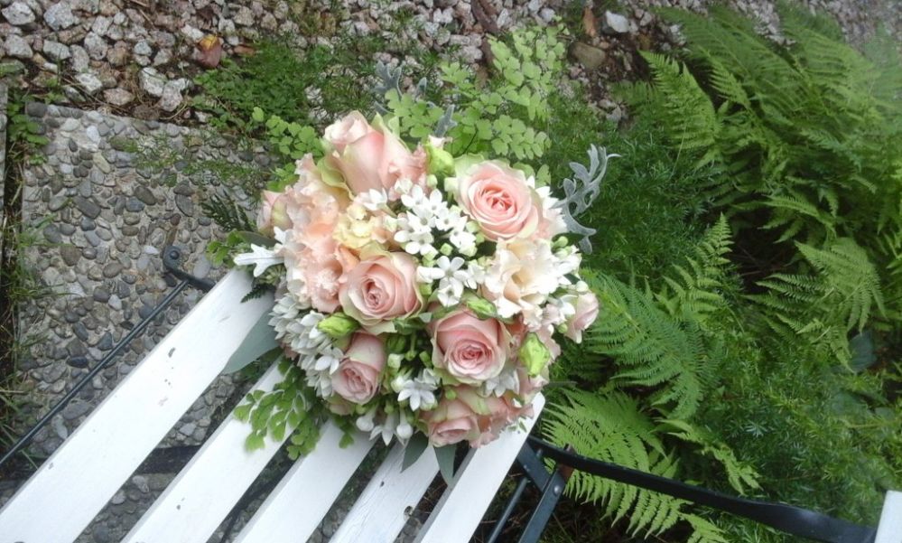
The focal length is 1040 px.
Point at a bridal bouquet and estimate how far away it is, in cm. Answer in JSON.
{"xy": [418, 285], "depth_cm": 71.8}
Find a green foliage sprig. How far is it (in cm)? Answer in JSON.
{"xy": [493, 99], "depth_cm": 89.1}
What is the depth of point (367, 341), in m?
0.728
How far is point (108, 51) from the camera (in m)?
1.166
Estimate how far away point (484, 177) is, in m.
0.743
